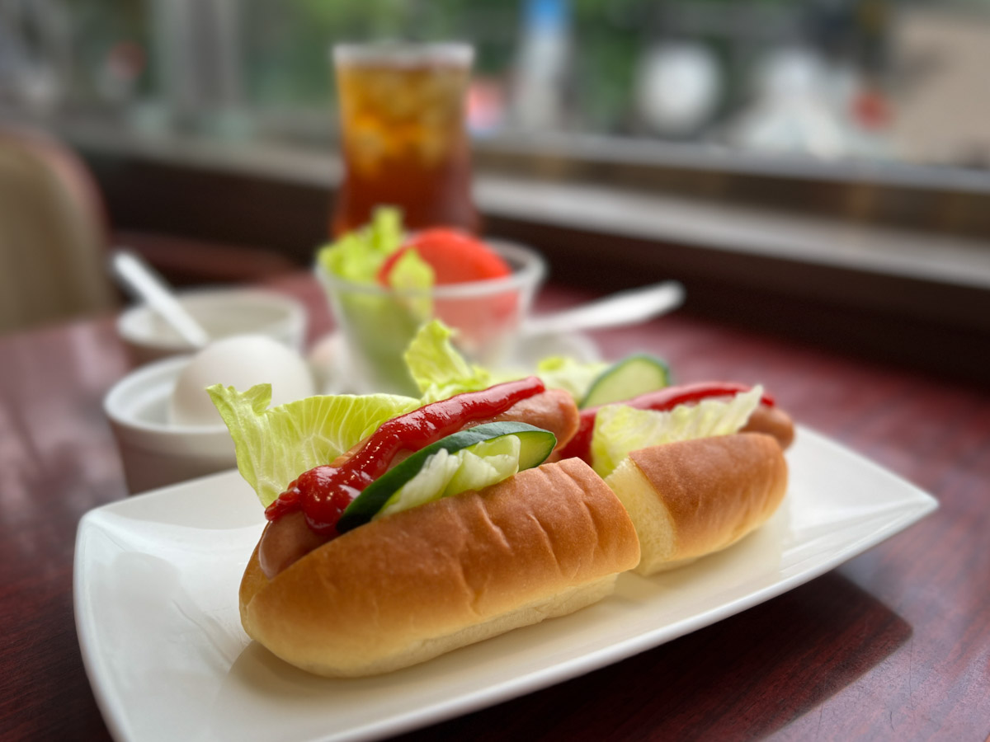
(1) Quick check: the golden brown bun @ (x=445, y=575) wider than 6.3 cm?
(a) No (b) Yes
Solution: (a)
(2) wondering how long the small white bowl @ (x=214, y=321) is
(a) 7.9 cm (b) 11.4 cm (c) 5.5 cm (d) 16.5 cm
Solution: (a)
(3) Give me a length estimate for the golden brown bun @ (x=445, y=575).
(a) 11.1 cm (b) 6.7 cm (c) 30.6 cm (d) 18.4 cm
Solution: (a)
